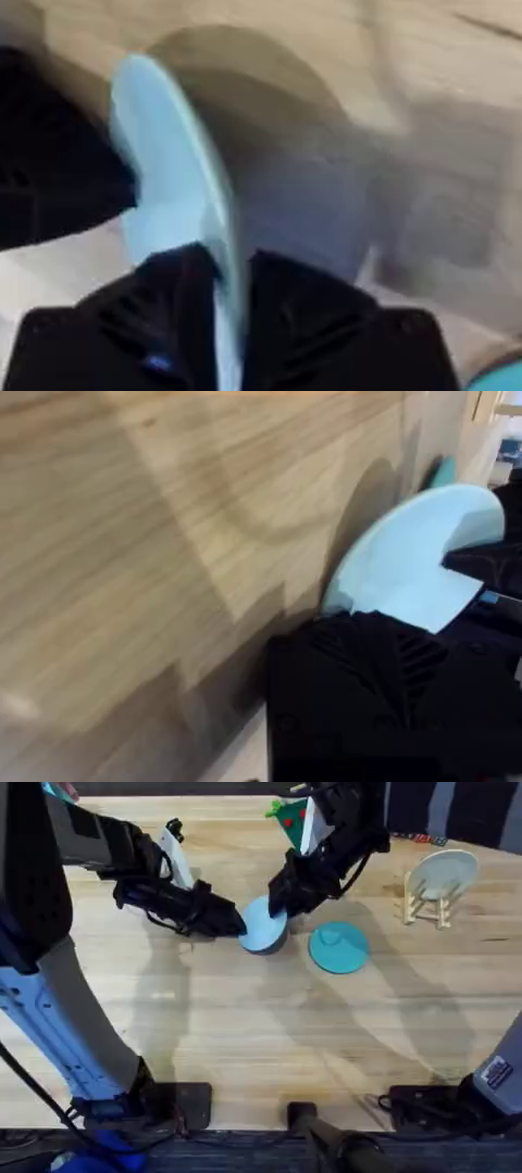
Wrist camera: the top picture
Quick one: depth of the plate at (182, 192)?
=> 21.7 centimeters.
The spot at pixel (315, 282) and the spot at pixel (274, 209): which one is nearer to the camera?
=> The spot at pixel (315, 282).
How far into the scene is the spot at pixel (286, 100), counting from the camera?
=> 21.9 centimeters.
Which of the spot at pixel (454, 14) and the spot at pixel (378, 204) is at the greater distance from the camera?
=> The spot at pixel (378, 204).
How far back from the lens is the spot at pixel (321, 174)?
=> 22.5 centimeters.
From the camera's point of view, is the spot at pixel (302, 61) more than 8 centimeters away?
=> Yep.
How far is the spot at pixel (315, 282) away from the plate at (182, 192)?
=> 6.7 centimeters.
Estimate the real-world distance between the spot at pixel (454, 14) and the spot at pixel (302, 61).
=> 4.6 centimeters.
